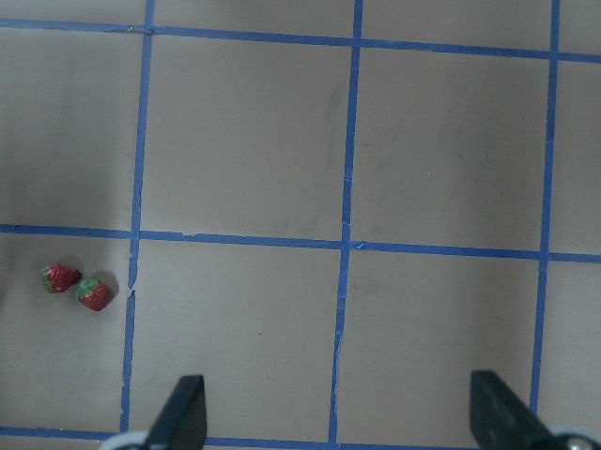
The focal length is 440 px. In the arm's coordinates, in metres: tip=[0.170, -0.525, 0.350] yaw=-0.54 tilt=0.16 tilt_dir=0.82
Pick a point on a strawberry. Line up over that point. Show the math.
Strawberry: pixel (59, 277)
Where the gripper would land: (306, 292)
Error right in the image: about -0.273 m
Error up in the image: about 0.026 m
Image right, in the arm's axes = (cos(yaw), sin(yaw)) = (cos(-0.54), sin(-0.54)) = (0.858, -0.514)
Image up, in the arm's axes = (-sin(yaw), cos(yaw)) = (0.514, 0.858)
Move = error right * image right + error up * image up = -0.273 * (0.858, -0.514) + 0.026 * (0.514, 0.858) = (-0.221, 0.163) m
New position = tip + move = (0.170, -0.525) + (-0.221, 0.163) = (-0.051, -0.362) m
Distance to move = sqrt((-0.221)^2 + 0.163^2) = 0.275 m
Lined up before moving (within 0.02 m)? 0.275 >= 0.02, so no
